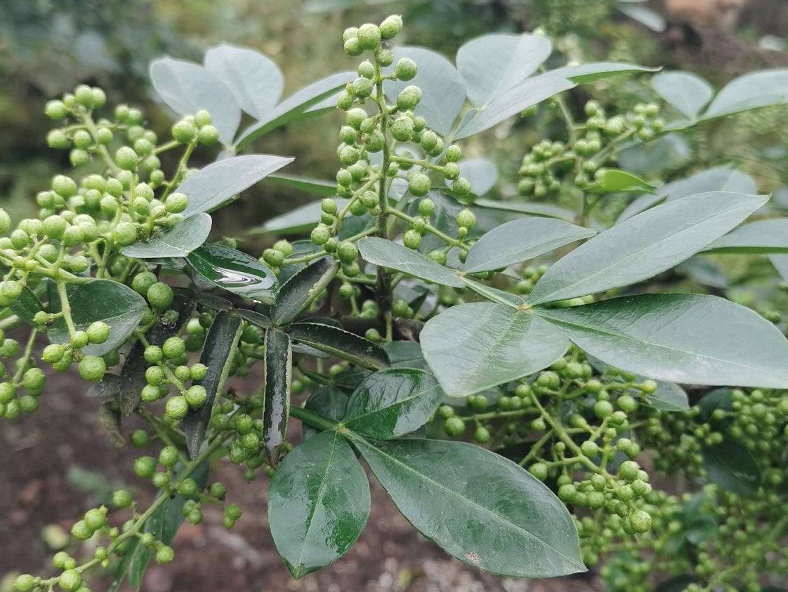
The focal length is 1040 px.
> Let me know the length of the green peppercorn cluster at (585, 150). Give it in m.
~0.050 m
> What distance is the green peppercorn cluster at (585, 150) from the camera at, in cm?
~30.9 cm
